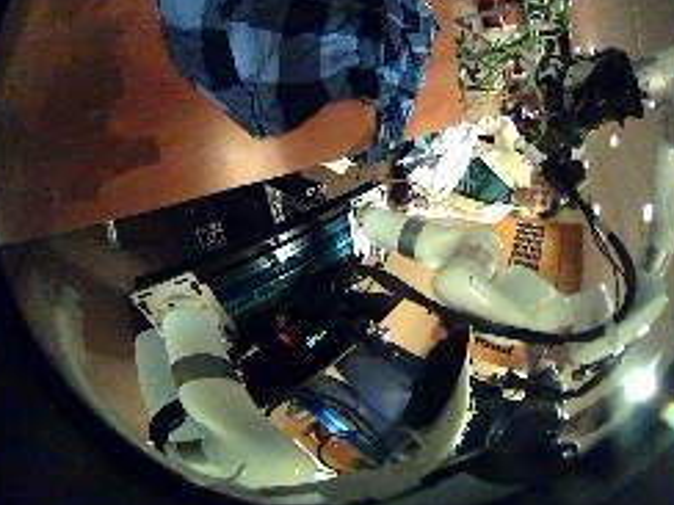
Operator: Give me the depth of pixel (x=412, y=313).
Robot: 3022 millimetres
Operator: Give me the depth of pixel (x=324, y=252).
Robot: 500 millimetres
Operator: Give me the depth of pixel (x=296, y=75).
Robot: 223 millimetres
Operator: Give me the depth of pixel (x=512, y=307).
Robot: 251 millimetres
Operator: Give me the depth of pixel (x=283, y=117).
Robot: 243 millimetres
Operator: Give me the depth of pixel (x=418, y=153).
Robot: 776 millimetres
